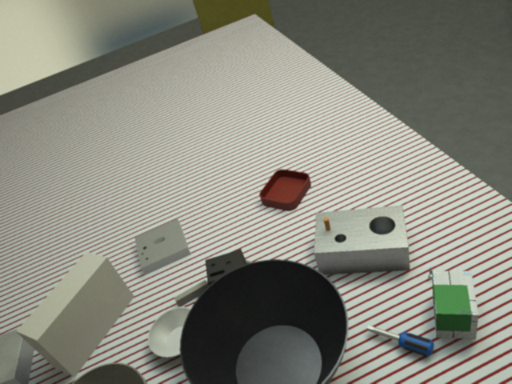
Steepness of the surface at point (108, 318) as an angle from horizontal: 90 deg
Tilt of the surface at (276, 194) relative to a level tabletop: 0 deg
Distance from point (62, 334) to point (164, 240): 28 centimeters
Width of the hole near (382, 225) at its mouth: 5 centimeters
